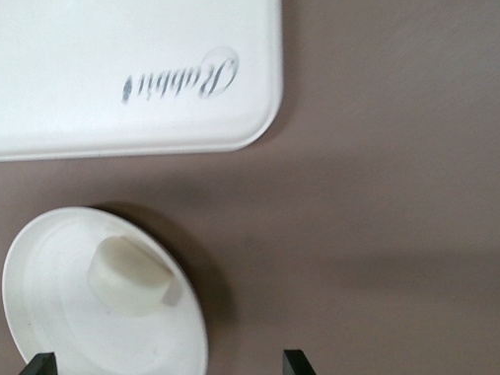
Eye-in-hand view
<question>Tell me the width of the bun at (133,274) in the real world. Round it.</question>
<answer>6 cm</answer>
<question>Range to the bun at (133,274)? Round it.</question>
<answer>27 cm</answer>
